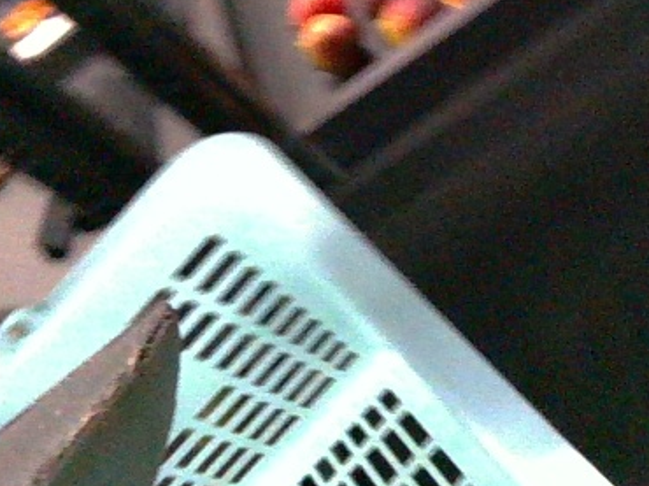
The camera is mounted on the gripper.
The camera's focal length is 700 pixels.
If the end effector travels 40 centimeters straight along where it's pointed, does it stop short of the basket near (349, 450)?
no
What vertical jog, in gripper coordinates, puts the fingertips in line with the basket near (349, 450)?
0.280 meters down
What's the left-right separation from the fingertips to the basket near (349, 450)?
0.032 meters left
